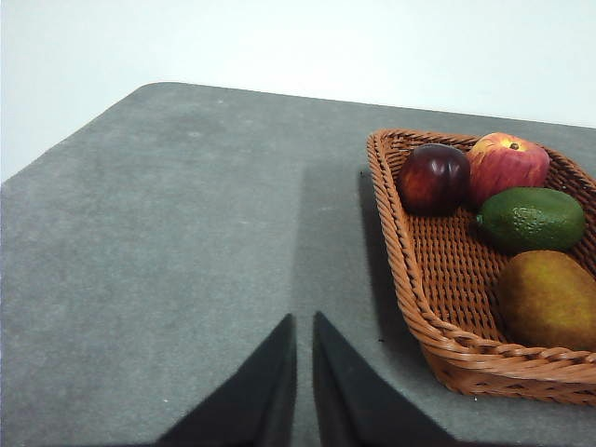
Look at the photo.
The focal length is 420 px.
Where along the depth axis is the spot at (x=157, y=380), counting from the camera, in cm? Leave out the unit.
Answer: 23.2
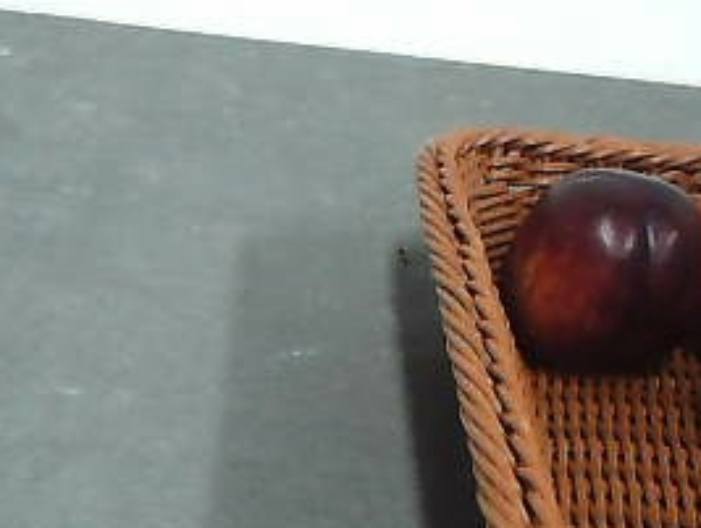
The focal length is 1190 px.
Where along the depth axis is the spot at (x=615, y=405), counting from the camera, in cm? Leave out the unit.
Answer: 38.4
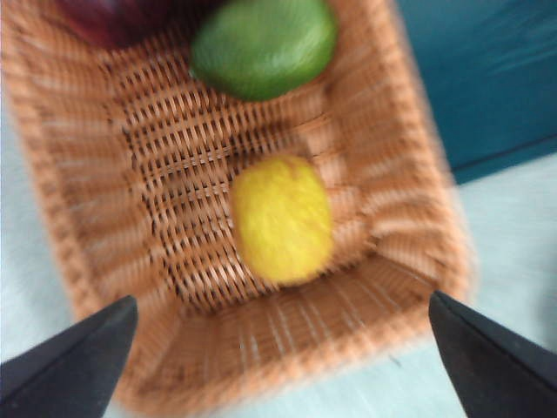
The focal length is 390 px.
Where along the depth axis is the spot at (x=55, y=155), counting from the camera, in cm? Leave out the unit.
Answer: 19.6
